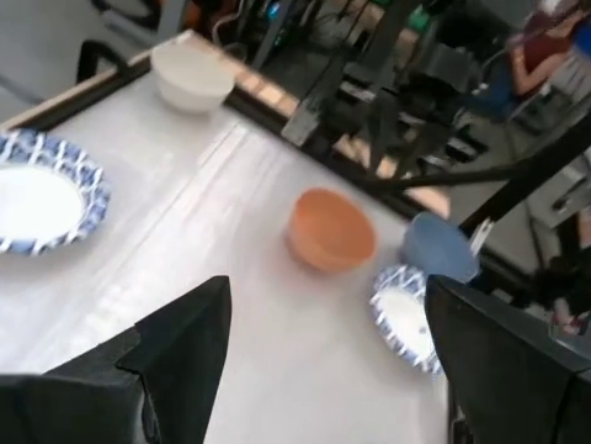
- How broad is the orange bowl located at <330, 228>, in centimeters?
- roughly 14.8 cm
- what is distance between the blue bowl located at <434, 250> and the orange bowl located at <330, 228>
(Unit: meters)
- roughly 0.239 m
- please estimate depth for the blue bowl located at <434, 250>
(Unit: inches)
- roughly 31.3 in
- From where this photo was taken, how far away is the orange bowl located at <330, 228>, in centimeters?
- roughly 70.4 cm
